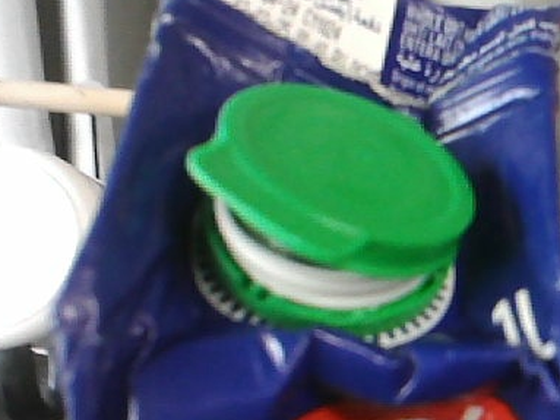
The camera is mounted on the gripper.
Prompt: Of point column 48, row 407 and point column 222, row 65, which has the smaller depth?
[a] point column 222, row 65 [b] point column 48, row 407
Response: a

Prompt: How far do you reckon point column 477, row 145 is from point column 222, row 65?
[a] 0.031 meters [b] 0.017 meters
Response: a

Prompt: How far is point column 477, row 145 from me, looking through this camera?
[a] 0.041 meters [b] 0.082 meters
Response: b

Prompt: depth of point column 246, row 92
[a] 0.078 meters [b] 0.039 meters [c] 0.020 meters
Response: a

Prompt: Tell me how far into the scene point column 310, row 231 sits, measured from the camera.
[a] 0.036 meters [b] 0.067 meters
Response: b

Prompt: For this image, determine the depth of point column 414, row 212.
[a] 0.071 meters [b] 0.040 meters
Response: a

